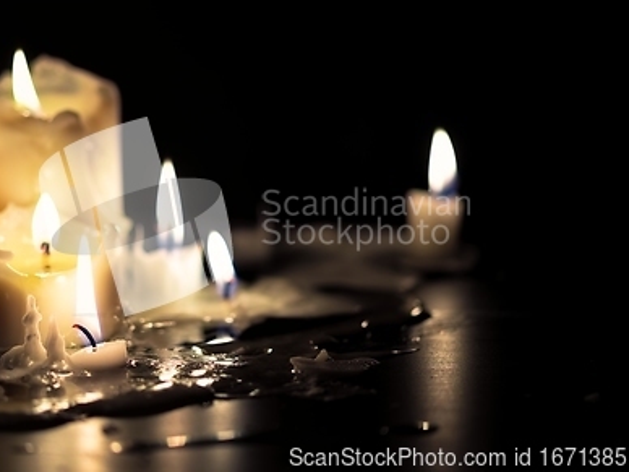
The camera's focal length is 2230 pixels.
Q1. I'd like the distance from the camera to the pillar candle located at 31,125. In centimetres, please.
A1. 91.1 cm

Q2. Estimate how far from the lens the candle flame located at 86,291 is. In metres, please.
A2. 0.851 m

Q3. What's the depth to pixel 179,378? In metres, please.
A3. 0.821 m

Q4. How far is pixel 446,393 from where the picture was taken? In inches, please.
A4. 31.8 in

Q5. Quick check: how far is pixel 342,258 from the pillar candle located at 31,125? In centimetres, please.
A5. 17.9 cm

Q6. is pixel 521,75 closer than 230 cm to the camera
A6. yes

